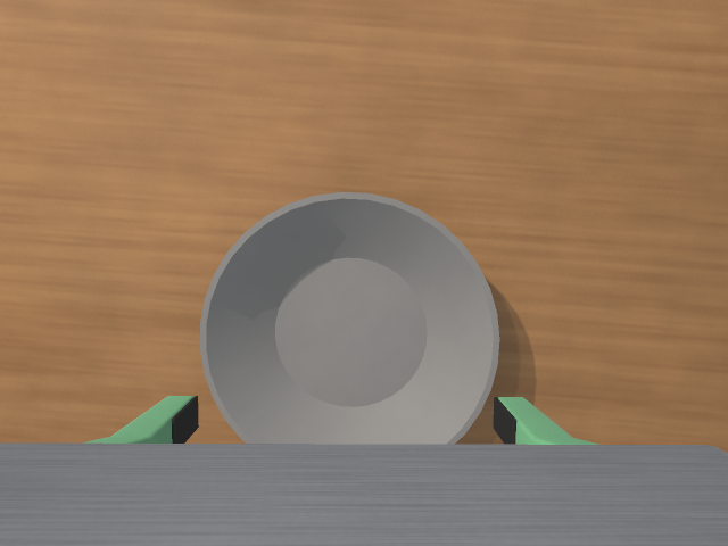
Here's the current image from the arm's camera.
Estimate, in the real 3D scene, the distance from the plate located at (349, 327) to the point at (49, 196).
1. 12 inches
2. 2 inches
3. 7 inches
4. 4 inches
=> 3
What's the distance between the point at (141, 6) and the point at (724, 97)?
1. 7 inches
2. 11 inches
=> 2
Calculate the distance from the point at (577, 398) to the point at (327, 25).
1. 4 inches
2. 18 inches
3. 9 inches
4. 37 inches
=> 3
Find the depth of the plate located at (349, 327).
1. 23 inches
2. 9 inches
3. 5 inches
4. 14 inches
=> 2
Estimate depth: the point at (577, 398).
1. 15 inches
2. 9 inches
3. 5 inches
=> 2
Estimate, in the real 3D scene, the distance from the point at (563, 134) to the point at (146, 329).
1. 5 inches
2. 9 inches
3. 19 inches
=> 2
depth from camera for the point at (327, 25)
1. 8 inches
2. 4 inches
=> 1
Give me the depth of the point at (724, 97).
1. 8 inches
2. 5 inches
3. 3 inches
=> 1
